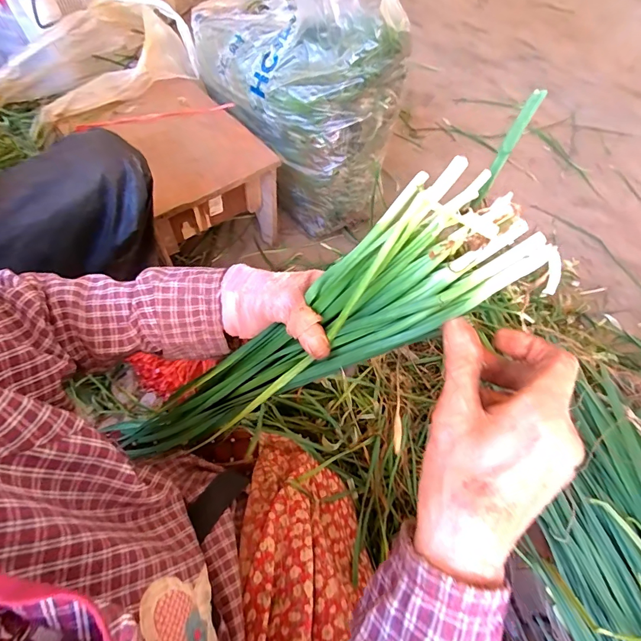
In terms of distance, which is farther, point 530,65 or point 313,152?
point 530,65

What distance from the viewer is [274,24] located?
83.1 centimetres

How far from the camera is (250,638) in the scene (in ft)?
1.093

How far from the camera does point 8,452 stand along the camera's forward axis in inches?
8.18

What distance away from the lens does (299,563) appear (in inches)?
14.82

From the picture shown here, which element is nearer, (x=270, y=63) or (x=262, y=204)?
(x=270, y=63)

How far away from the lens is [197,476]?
16.46 inches

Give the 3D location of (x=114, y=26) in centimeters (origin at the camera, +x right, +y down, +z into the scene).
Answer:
(-54.9, -78.2, 102.6)

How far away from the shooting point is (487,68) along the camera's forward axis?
5.488 ft

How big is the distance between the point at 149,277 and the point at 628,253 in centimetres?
137.4

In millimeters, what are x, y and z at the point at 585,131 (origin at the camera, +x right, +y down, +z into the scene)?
(1001, -715, 1458)

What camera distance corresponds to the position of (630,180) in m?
1.348

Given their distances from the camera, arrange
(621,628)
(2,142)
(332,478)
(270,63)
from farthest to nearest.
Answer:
(2,142)
(270,63)
(332,478)
(621,628)

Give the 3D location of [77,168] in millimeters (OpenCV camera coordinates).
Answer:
(-325, -204, 516)

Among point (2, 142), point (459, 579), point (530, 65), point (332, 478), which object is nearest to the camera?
point (459, 579)

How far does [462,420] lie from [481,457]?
0.066 feet

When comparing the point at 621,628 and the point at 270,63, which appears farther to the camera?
the point at 270,63

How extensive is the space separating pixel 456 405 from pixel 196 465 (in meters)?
0.337

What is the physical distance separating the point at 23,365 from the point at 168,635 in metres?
0.198

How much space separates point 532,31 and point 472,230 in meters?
2.317

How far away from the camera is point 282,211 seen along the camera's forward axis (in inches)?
43.05

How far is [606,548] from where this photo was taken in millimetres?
382

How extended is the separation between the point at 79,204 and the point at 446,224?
0.503m
